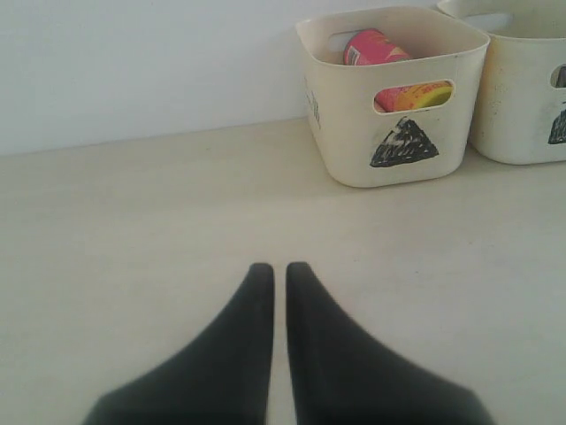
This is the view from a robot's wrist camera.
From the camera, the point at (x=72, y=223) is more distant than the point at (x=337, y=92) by 0.073 m.
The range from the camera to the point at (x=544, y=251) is 0.385 m.
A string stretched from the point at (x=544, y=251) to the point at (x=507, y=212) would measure 0.062 m.
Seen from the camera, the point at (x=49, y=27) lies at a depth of 0.594 m.
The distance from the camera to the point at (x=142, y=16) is 0.596 m.
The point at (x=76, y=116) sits 0.666 m from the camera.
